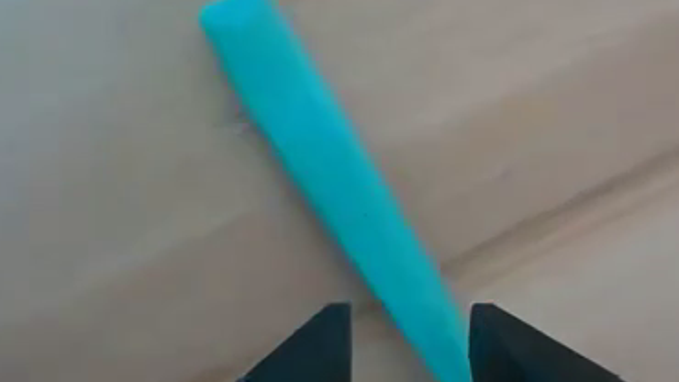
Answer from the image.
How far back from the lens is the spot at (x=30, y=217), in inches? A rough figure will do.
6 inches

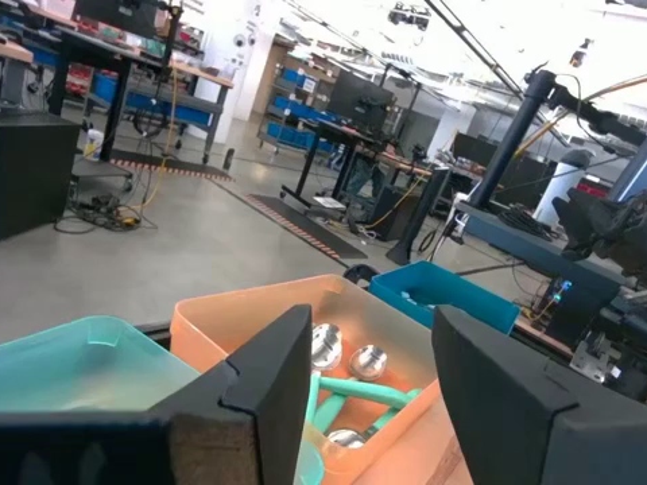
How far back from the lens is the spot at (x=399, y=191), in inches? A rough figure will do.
190 inches

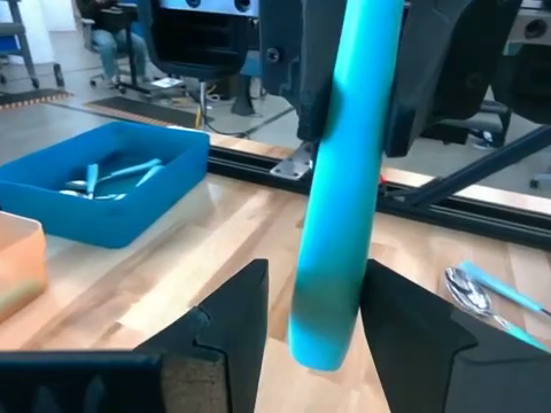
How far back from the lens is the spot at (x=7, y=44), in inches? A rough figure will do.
167 inches

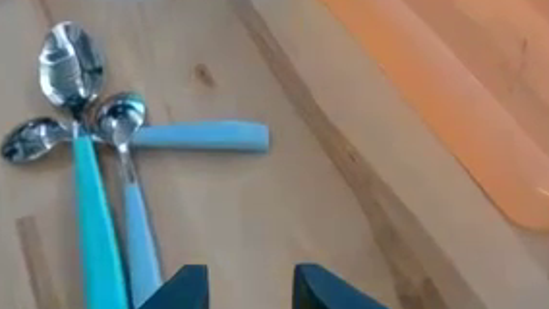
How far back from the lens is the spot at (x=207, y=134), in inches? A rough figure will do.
13 inches

